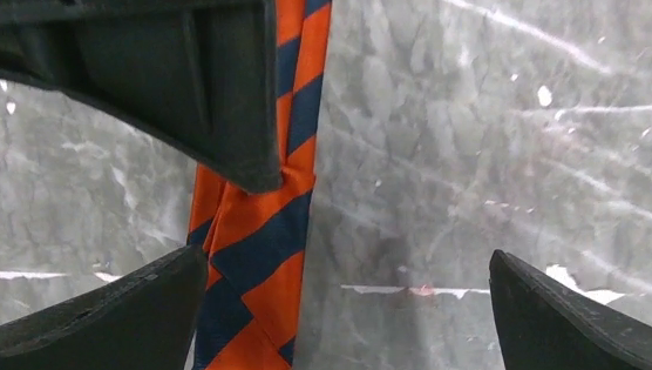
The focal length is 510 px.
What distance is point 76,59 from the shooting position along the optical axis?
149mm

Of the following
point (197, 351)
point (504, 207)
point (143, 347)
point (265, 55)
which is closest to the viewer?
point (143, 347)

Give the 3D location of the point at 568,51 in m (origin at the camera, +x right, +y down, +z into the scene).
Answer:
(0.107, -0.059, 0.217)

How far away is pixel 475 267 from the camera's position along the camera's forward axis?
0.665ft

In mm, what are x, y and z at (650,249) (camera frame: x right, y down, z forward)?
(136, 27, 200)

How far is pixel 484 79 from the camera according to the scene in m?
0.217

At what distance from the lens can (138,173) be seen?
0.217m

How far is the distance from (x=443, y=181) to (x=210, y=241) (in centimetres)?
9.7

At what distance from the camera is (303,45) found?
0.703 feet

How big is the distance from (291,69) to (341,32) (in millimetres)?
31

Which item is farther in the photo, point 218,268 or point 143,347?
point 218,268

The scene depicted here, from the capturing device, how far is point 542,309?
10.2 cm

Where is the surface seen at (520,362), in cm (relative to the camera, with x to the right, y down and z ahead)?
(4.6, 4.2, 11.6)

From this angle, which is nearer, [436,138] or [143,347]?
[143,347]

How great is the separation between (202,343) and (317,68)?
11.9cm

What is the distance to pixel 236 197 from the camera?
197 mm

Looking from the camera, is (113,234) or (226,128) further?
(113,234)

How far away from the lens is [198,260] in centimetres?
14.7

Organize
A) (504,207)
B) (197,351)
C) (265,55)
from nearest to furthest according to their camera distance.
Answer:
(265,55), (197,351), (504,207)

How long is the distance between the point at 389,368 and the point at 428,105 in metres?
0.110

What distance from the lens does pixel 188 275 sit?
138 mm

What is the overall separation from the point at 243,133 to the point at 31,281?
111 millimetres
